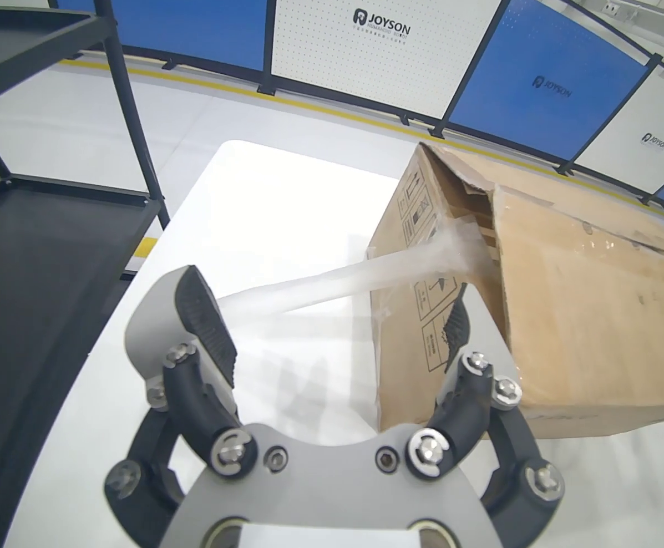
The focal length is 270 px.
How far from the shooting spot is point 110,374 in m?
0.219

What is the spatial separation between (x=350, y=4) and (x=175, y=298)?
2.373 m

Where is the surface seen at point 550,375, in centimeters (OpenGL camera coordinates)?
(11.3, -5.3, -13.2)

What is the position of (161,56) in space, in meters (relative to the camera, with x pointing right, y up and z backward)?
(-1.284, 1.637, -1.862)

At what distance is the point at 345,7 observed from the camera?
5.421 feet

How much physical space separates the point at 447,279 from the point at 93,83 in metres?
2.475

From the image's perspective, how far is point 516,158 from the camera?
236.5 cm

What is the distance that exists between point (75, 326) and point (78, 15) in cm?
47.5

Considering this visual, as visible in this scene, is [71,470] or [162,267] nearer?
[71,470]

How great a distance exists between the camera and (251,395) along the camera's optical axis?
0.238m

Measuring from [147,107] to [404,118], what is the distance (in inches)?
74.99

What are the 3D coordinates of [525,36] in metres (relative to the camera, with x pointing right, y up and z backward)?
(1.378, 1.699, -1.709)

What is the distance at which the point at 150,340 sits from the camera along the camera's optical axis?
0.085 m

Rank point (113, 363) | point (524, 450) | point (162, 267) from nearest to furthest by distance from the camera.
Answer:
point (524, 450), point (113, 363), point (162, 267)

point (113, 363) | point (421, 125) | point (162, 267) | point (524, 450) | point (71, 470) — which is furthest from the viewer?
point (421, 125)

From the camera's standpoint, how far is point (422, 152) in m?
0.247

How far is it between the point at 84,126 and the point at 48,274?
1406 mm

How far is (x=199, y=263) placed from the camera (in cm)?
30.7

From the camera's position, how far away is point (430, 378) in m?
0.171

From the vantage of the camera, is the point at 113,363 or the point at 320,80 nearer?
the point at 113,363

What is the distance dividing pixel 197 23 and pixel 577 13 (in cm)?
264.1

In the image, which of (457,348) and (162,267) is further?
(162,267)

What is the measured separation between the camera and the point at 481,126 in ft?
7.386
